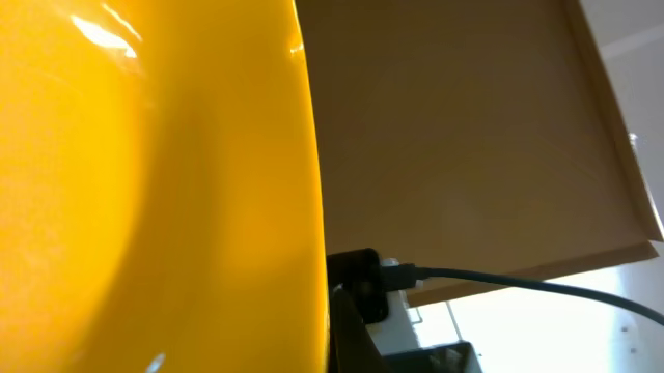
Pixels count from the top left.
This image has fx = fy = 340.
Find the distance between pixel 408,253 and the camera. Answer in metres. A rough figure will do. 0.69 metres from the camera.
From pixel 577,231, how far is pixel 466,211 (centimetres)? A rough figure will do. Approximately 19 centimetres.
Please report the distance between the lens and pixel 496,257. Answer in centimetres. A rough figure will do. 64 centimetres from the camera.
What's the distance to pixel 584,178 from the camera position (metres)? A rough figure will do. Depth: 0.59 metres.
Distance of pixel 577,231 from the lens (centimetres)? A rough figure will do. I'd say 60 centimetres.
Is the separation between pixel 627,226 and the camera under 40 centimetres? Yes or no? No
